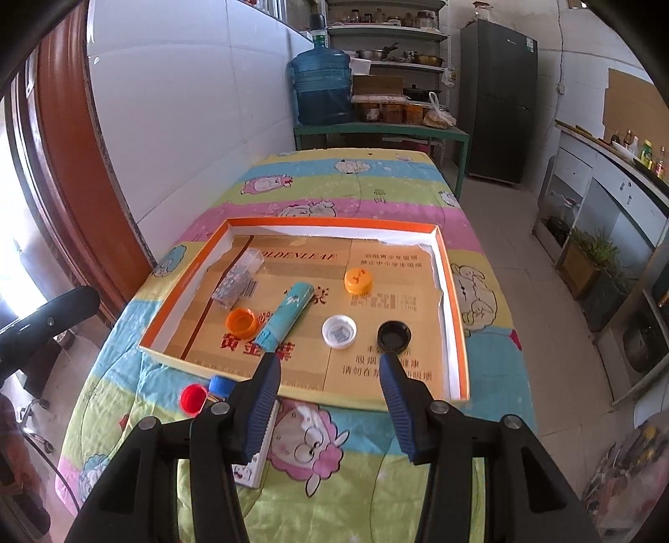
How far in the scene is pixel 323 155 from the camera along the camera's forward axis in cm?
65.0

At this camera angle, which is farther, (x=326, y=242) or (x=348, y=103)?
(x=348, y=103)

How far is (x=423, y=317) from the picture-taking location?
243mm

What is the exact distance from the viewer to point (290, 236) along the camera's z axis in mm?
354

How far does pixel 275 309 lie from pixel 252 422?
191 millimetres

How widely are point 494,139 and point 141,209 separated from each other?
7.612 feet

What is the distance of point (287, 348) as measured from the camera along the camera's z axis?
232 mm

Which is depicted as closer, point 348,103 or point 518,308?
point 518,308

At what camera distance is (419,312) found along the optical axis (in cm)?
24.7

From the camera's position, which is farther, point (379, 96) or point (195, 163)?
point (379, 96)

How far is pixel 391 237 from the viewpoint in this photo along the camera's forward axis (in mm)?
328

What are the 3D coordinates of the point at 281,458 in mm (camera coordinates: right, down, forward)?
(-38, 127, 164)

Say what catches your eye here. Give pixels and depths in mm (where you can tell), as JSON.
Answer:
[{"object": "orange lid", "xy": [358, 280], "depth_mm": 264}, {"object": "black cap", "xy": [394, 335], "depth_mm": 224}, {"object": "blue cap", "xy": [220, 385], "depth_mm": 182}, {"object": "teal tube", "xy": [285, 315], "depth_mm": 241}, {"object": "dark fridge", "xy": [497, 96]}, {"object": "open orange cap", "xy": [241, 323], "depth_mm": 249}]

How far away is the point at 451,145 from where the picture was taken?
1.959 metres

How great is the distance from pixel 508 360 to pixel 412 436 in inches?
7.98

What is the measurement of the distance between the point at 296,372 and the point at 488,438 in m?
0.176

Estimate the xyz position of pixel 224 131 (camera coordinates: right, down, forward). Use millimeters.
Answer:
(-260, -388, 491)

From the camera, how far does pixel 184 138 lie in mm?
367
